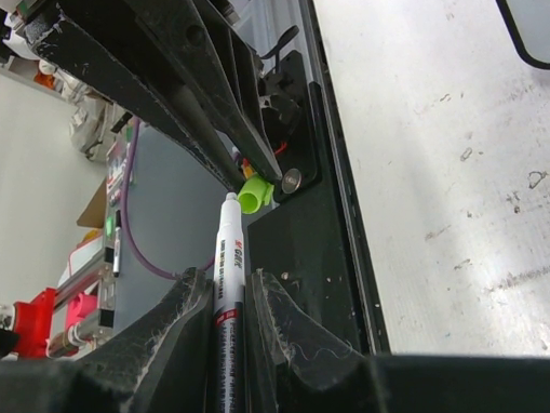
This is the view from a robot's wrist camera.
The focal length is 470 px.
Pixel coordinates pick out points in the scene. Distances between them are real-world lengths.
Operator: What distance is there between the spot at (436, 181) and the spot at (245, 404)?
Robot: Estimated: 33.7 cm.
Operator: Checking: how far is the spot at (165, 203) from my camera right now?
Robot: Roughly 76.5 cm from the viewpoint.
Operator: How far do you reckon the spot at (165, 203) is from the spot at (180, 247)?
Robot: Approximately 11.0 cm.
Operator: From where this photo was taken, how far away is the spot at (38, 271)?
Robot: I'd say 231.7 cm.
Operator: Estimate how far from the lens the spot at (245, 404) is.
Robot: It's 10.5 cm away.
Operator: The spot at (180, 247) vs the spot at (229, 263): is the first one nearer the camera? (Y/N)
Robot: N.
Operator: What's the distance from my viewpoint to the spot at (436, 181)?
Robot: 40.5 cm.
